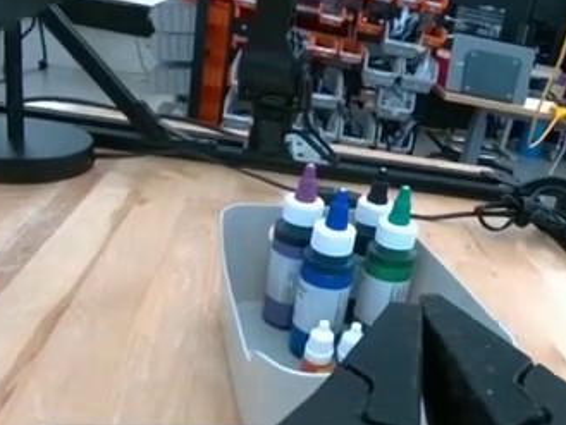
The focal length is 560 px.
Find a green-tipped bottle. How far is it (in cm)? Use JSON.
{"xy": [389, 258], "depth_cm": 36.6}
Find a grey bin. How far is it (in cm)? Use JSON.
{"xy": [270, 386], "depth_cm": 25.1}
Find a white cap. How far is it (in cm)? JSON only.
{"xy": [320, 338], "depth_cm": 33.3}
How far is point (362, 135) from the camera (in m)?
2.274
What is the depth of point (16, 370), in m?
0.319
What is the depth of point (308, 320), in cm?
36.8
